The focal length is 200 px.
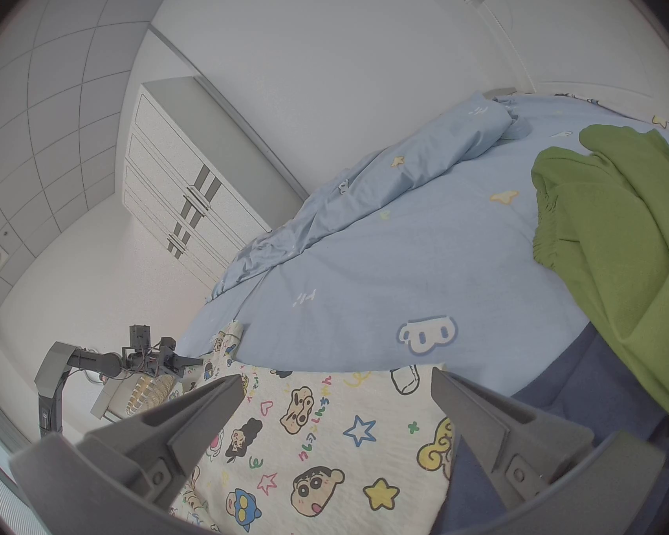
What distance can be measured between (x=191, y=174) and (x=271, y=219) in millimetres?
686

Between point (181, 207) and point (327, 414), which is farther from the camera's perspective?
point (181, 207)

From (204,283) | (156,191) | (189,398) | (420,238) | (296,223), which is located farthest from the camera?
(204,283)

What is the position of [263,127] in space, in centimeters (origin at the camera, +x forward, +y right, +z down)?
(135.8, -54.4, -109.3)

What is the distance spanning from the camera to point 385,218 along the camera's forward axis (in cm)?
38.4

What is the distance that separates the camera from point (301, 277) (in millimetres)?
433

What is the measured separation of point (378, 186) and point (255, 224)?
1.13 meters

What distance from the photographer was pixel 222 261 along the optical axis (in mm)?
1784

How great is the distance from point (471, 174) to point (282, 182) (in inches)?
60.71

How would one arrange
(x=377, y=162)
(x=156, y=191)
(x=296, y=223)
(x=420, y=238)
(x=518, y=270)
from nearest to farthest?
(x=518, y=270)
(x=420, y=238)
(x=377, y=162)
(x=296, y=223)
(x=156, y=191)

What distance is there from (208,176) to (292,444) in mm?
1531

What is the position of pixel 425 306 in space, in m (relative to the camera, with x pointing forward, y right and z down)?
(0.181, 0.087, 0.036)

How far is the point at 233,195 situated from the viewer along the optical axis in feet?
4.07

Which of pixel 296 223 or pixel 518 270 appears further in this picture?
pixel 296 223

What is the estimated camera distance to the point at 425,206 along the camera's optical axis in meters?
0.32

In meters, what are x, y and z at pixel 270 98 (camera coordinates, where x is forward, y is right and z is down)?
(1.198, -0.463, -1.239)

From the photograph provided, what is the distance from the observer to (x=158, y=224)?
1.70m

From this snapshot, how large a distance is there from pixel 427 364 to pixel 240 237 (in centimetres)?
161.2

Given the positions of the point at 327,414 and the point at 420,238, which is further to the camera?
the point at 420,238

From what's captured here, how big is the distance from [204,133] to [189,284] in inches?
78.53

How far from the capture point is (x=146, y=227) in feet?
5.91

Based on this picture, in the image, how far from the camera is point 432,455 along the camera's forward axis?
0.286ft

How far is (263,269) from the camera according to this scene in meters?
0.71
